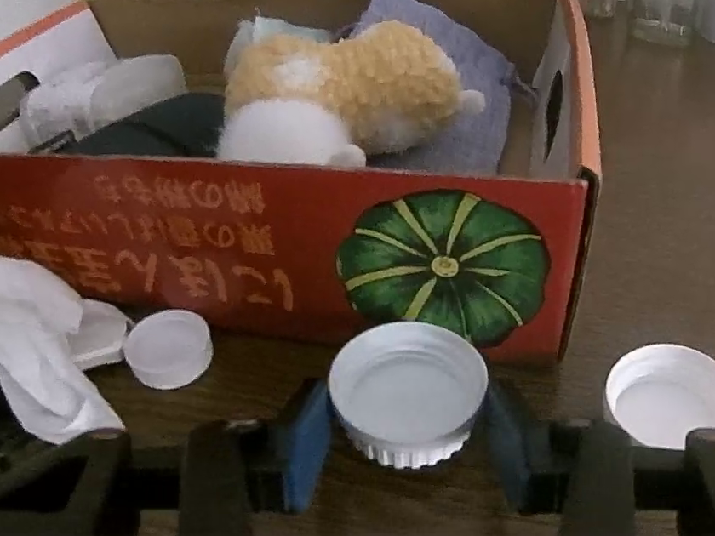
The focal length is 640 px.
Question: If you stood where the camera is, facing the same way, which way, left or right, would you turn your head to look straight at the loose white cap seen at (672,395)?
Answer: Right.

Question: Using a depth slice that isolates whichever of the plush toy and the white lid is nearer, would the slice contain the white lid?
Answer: Yes.

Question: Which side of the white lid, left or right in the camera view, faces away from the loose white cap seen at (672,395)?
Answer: Left.

